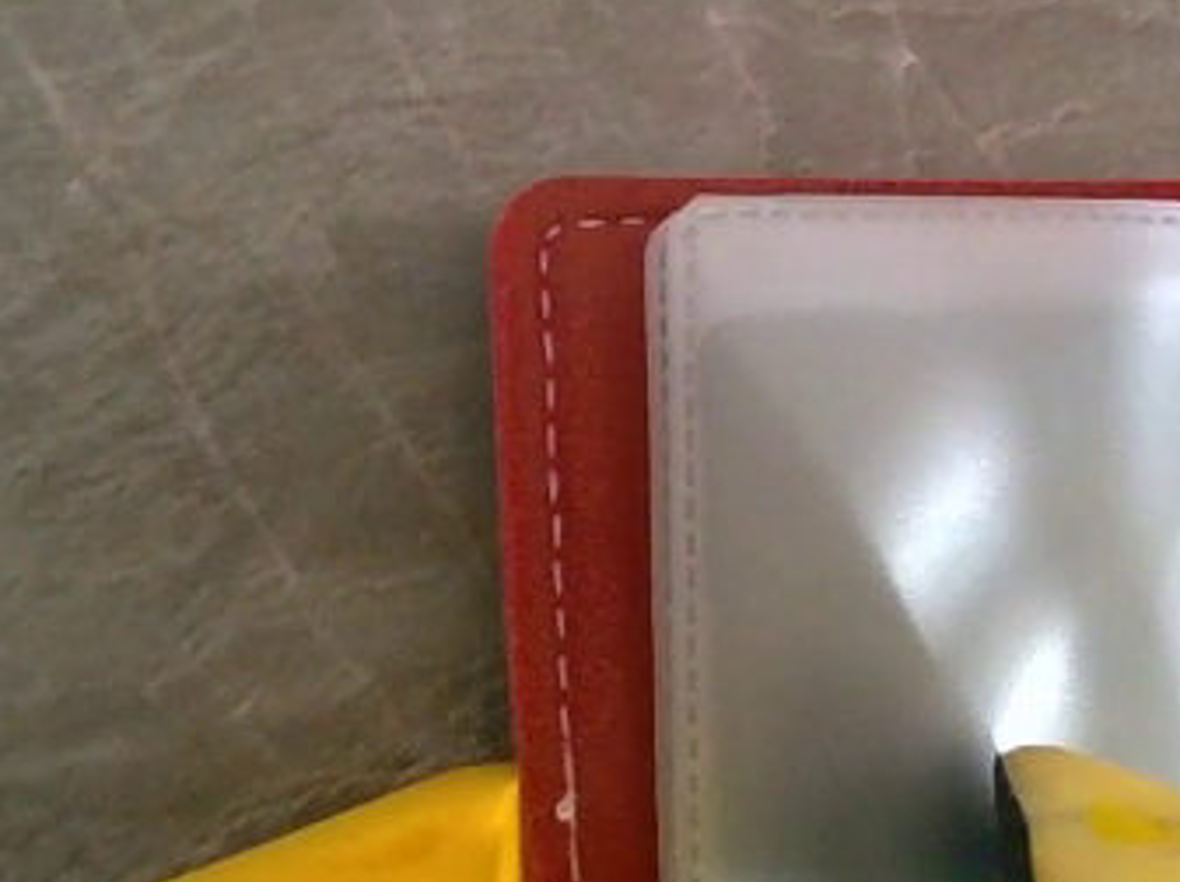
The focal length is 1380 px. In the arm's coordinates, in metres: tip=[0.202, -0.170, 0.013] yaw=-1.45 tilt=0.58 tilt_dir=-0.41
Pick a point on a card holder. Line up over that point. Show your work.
Card holder: at (1115, 477)
Where the gripper would land: (784, 830)
Error right in the image ~ 0.024 m
Error up in the image ~ 0.023 m
Image right, in the arm's axes = (cos(yaw), sin(yaw)) = (cos(-1.45), sin(-1.45)) = (0.121, -0.993)
Image up, in the arm's axes = (-sin(yaw), cos(yaw)) = (0.993, 0.121)
Move = error right * image right + error up * image up = 0.024 * (0.121, -0.993) + 0.023 * (0.993, 0.121) = (0.026, -0.021) m
Target = tip + move = (0.202, -0.170) + (0.026, -0.021) = (0.228, -0.191) m
Distance to move = sqrt(0.026**2 + (-0.021)**2) = 0.033 m
Already lined up (within 0.02 m)? 0.033 >= 0.02, so no
